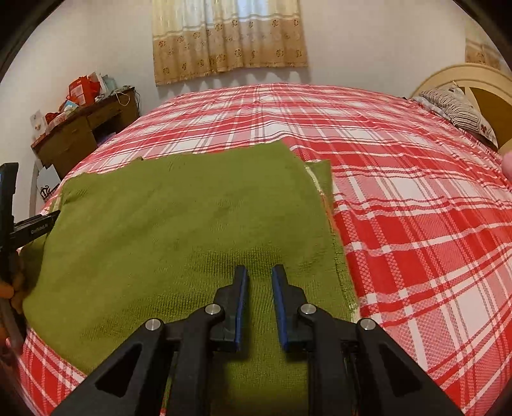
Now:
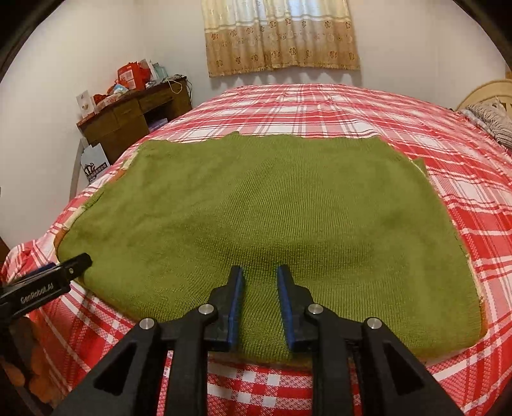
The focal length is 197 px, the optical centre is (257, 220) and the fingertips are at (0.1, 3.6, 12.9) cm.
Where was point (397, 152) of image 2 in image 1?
[297, 157]
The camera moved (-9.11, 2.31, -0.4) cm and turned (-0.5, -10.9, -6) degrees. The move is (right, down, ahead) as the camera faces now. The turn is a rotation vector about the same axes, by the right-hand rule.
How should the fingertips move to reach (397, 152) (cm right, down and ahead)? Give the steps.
Same point in image 1: (297, 157)
Lens distortion: too large to triangulate
Estimated depth ≈ 19.6 cm
Right of the camera ≈ 18.1 cm
Down from the camera ≈ -8.8 cm
Offset = (right, down, depth) - fingertips = (18.1, -8.8, 19.6) - (0.1, 3.6, 12.9) = (18.0, -12.4, 6.7) cm
If I closed now, would that point be between the fingertips? no
